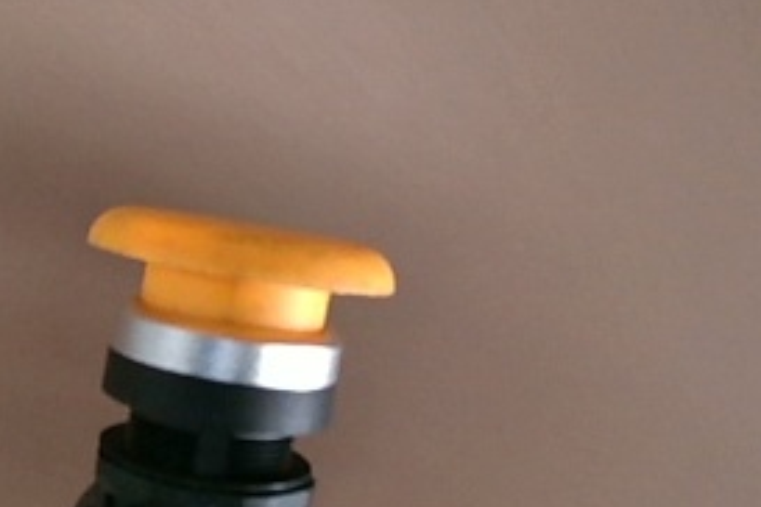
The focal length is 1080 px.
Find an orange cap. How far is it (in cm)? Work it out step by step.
Position in the image: (224, 277)
Edge pixels: (229, 332), (248, 223)
Apparent size = sqrt((248 - 229)**2 + (332 - 223)**2) = 111 px
True size ~ 1.4 cm
Depth = focal length * true size / apparent size = 1080 * 1.4 / 111 = 13.6 cm
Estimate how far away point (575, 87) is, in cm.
35.2
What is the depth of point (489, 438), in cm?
37.2
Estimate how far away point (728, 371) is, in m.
0.37
